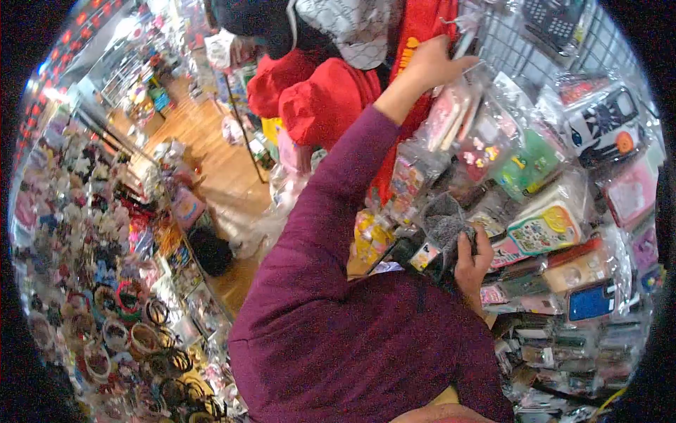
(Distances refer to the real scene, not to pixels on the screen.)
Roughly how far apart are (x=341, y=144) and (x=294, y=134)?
0.289 metres

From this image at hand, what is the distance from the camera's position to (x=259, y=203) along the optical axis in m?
2.018

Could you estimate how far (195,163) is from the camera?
2.168 metres

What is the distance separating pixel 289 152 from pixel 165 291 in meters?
1.442

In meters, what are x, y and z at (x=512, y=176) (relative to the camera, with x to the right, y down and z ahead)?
(0.310, -0.070, 0.297)

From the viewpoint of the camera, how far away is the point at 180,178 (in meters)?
1.867

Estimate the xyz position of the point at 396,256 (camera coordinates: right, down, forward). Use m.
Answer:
(0.281, 0.212, 1.068)

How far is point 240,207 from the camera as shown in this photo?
78.34 inches

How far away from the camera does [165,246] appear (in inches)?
50.98

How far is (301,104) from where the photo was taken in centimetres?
46.4

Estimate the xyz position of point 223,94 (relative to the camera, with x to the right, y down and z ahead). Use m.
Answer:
(-0.827, -0.845, 1.177)

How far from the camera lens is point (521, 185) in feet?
0.947

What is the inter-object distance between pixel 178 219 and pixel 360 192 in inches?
72.87

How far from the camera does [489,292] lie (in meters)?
0.592

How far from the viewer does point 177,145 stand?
2.001 m
